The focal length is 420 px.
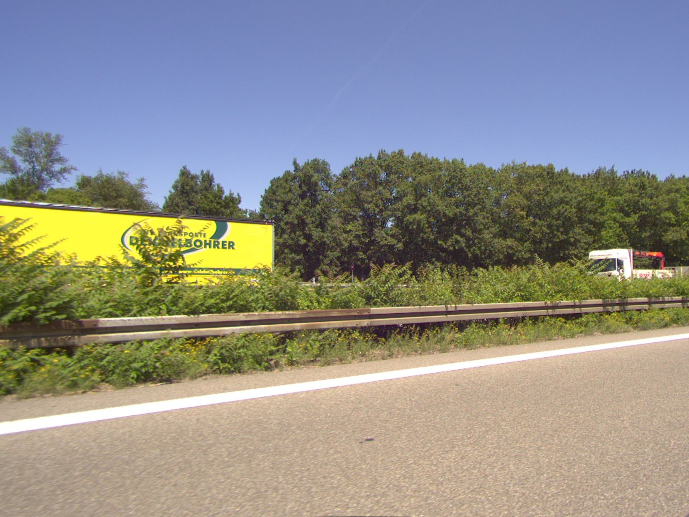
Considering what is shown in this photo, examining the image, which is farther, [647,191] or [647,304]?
[647,191]

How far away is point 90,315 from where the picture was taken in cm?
559

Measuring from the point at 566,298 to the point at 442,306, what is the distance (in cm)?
384

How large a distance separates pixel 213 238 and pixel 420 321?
468 inches

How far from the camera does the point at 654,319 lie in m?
11.0

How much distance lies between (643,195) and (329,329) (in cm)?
7487

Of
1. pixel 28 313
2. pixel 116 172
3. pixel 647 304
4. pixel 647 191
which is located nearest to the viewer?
pixel 28 313

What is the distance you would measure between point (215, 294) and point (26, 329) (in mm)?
2206

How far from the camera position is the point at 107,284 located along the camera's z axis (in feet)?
20.3

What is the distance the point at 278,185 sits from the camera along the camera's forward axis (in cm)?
5946

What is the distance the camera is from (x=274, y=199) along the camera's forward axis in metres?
56.2

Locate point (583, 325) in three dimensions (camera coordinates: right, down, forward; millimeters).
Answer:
(5527, 1483, 9553)

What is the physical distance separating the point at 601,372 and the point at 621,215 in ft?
232

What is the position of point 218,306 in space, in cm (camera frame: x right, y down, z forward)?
(-187, 68, 641)

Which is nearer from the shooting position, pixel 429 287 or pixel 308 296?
pixel 308 296

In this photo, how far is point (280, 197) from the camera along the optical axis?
57.1m

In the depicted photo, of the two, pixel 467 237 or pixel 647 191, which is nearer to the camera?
pixel 467 237

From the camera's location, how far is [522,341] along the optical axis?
799 cm

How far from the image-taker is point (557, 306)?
9819 millimetres

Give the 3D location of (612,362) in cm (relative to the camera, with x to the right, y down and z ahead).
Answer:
(409, 152, 628)

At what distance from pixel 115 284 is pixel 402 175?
5259cm

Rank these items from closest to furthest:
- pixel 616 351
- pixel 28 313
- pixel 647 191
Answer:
pixel 28 313, pixel 616 351, pixel 647 191

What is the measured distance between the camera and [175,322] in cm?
596
